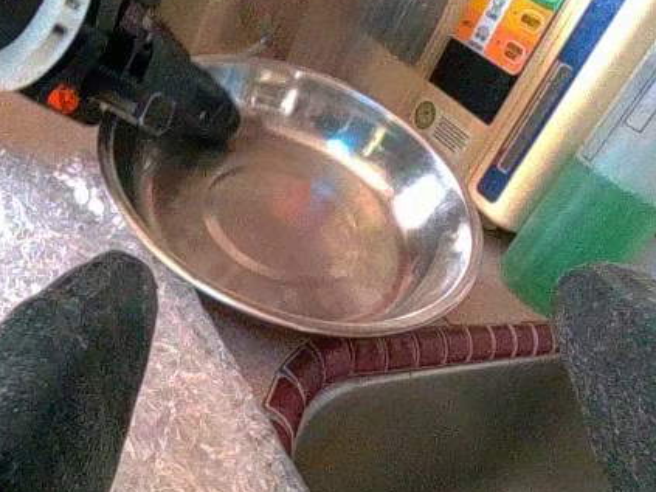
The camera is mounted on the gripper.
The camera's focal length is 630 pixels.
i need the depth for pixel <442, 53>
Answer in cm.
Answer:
42.3 cm
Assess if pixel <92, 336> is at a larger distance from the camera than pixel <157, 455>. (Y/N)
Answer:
N
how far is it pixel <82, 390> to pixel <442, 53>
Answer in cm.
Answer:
39.7 cm
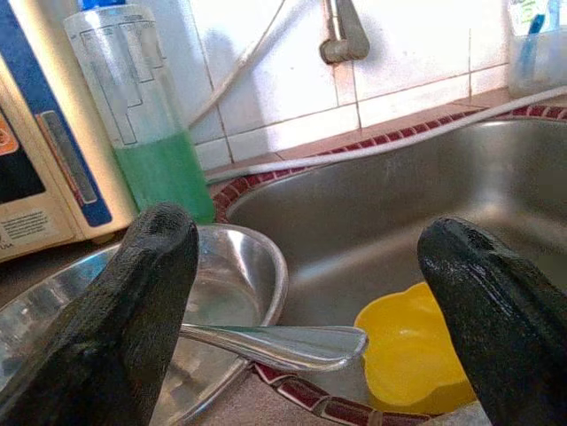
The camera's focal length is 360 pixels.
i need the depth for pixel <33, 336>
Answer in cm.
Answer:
18.2 cm
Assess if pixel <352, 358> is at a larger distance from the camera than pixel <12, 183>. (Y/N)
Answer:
N
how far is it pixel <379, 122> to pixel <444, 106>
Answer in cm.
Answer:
10.5 cm
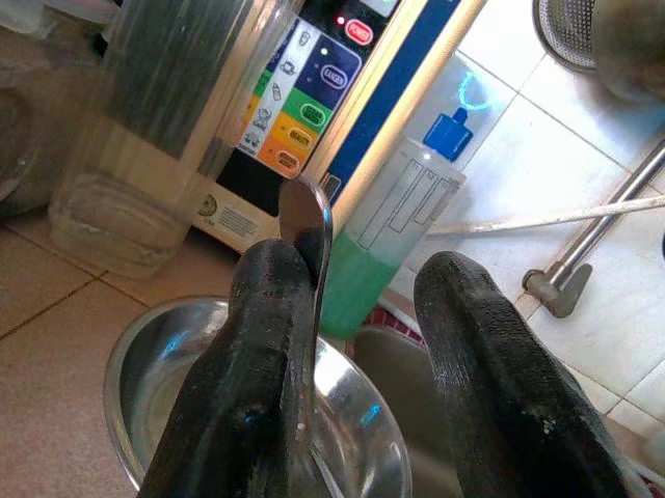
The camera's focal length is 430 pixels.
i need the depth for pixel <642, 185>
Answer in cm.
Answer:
46.3 cm
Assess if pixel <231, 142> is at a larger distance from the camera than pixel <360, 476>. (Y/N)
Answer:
Y
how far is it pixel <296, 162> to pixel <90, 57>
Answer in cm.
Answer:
14.0 cm
